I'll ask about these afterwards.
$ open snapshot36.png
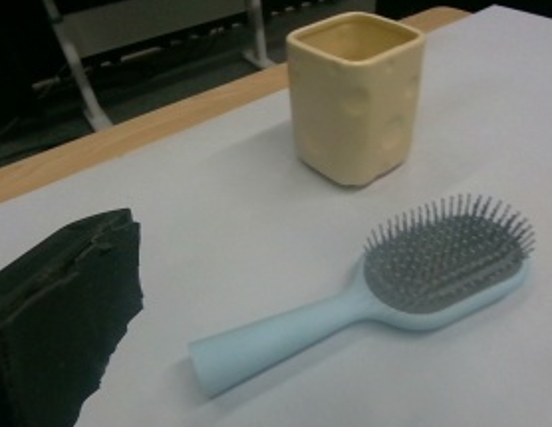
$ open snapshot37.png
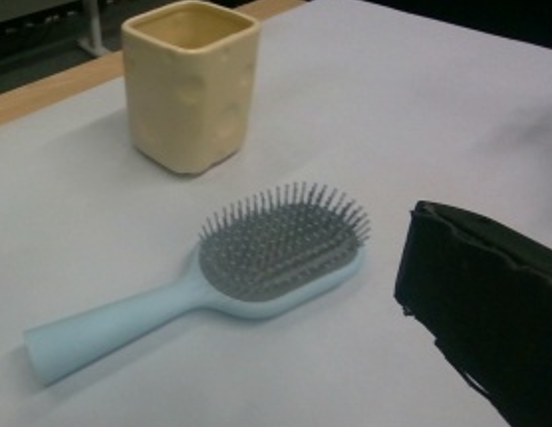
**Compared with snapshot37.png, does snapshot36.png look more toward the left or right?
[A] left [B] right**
A

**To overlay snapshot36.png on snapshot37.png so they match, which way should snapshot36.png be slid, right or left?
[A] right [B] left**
B

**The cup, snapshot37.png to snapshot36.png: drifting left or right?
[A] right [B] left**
A

